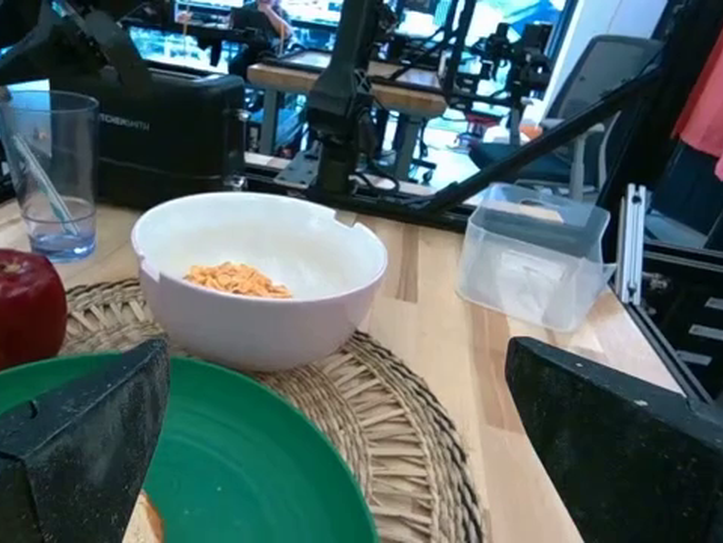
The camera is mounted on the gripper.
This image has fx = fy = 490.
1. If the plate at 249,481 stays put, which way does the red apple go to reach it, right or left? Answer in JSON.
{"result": "right"}
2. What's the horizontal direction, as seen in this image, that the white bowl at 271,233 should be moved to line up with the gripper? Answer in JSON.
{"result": "right"}
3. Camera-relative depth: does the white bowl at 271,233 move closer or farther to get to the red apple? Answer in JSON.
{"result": "closer"}
